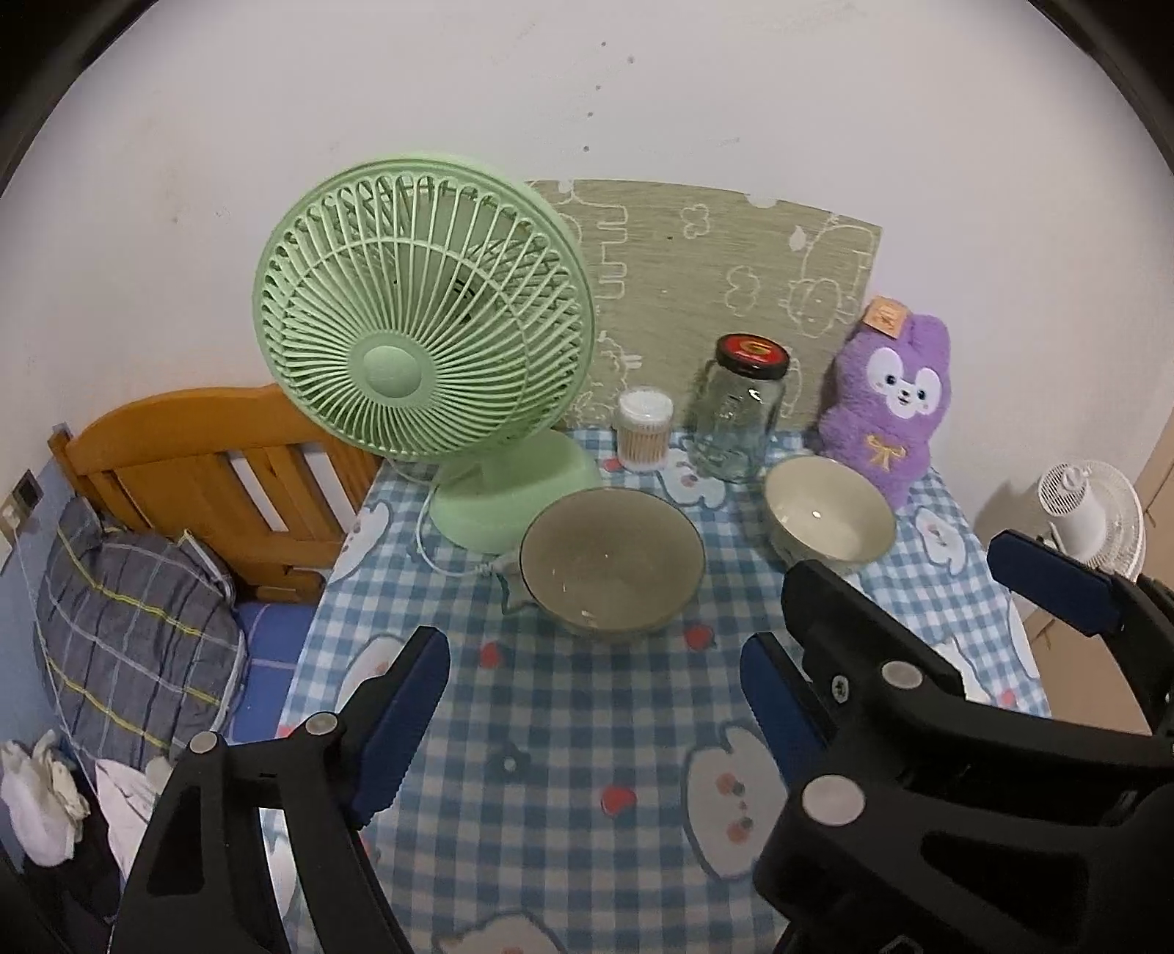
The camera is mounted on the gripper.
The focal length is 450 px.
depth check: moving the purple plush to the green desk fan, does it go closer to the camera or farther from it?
Closer.

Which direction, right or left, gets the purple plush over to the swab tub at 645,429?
Left.

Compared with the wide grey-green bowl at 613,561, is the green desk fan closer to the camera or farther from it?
Closer.

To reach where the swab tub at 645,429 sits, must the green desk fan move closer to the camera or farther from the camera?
Farther.

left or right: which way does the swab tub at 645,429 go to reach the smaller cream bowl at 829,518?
Right.

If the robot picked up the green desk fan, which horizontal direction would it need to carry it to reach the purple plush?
Right.

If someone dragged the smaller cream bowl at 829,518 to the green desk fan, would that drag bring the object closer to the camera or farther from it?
Closer.

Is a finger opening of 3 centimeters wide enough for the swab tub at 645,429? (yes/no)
No.

